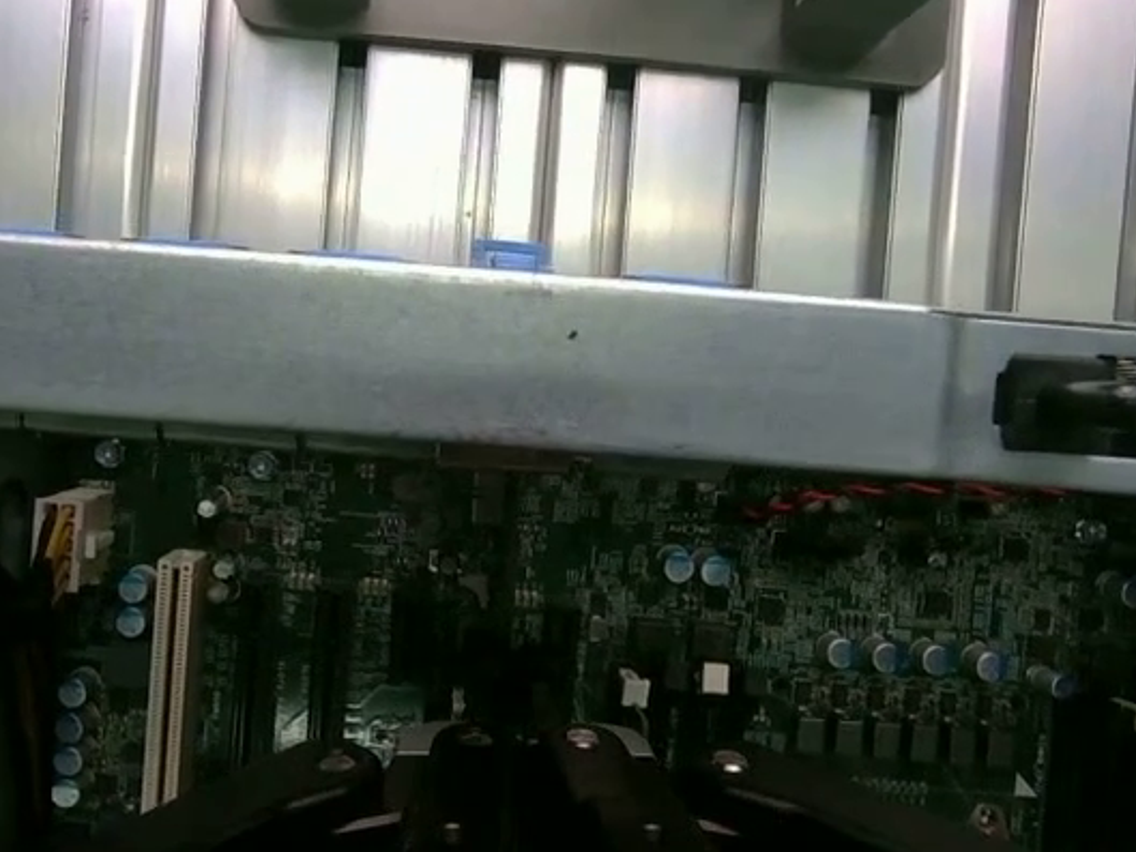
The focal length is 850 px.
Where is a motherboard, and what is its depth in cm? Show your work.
Location: (896, 632)
Opposite edges: (59, 635), (1100, 651)
Size in pixels = sqrt((1100 - 59)^2 + (651 - 635)^2) = 1041 px
Real size: about 28.8 cm
Depth = focal length * real size / size in pixels = 850 * 28.8 / 1041 = 23.5 cm
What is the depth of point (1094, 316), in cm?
25.1
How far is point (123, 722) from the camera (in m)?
0.230
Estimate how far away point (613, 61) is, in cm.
24.9
